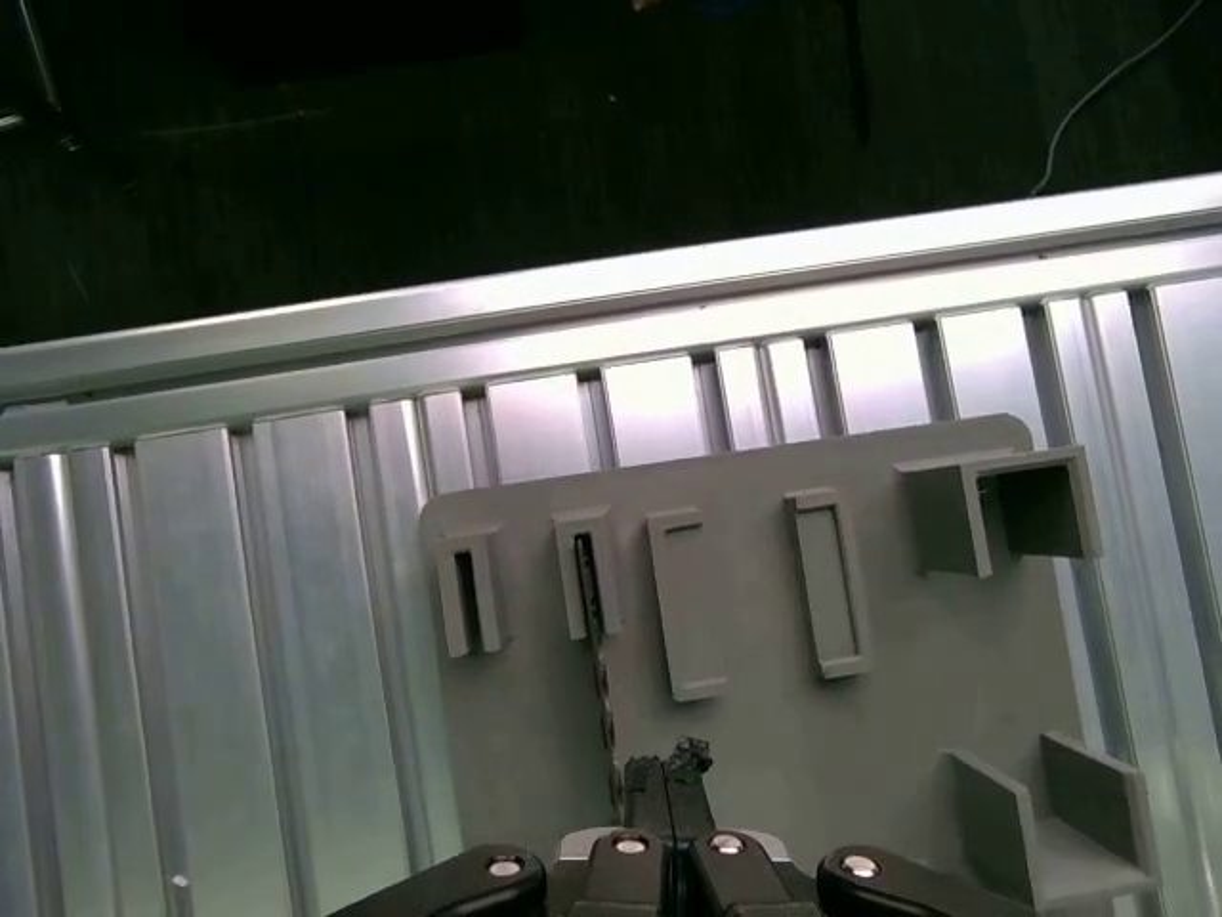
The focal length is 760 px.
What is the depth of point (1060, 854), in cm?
22.4
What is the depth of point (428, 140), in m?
1.051
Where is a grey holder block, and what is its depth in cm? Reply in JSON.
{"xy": [1033, 491], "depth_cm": 23.5}
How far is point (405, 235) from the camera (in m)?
1.040
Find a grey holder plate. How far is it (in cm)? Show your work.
Location: (881, 698)
Edge pixels: (452, 743), (1069, 655)
Apparent span = √((1069 − 452)² + (743 − 655)²) = 623 px
True span ≈ 20.6 cm
Distance from the camera = focal length × true span ÷ apparent span = 760 × 20.6 ÷ 623 = 25.1 cm
